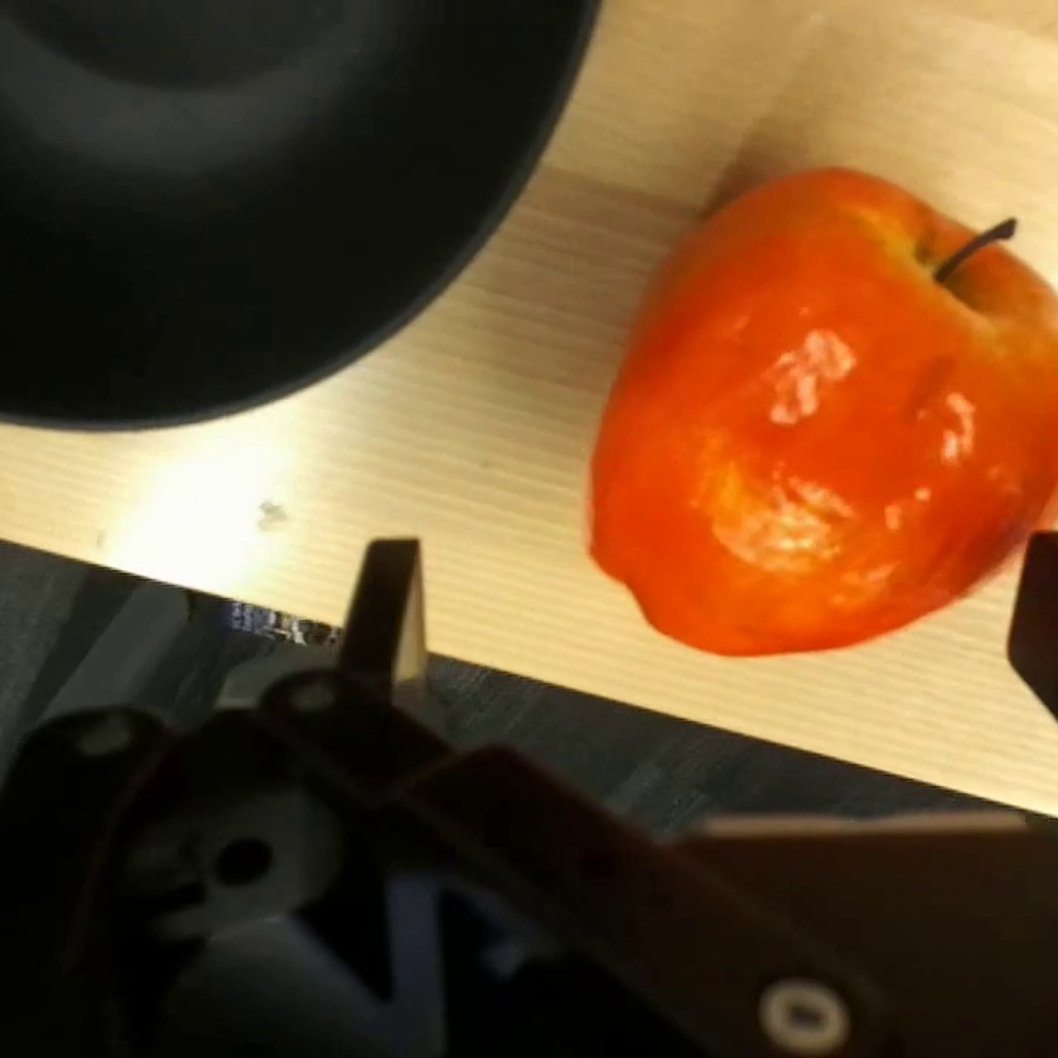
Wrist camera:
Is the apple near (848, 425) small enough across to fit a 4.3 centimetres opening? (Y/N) N
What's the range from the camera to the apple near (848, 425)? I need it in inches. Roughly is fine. Roughly 6 inches
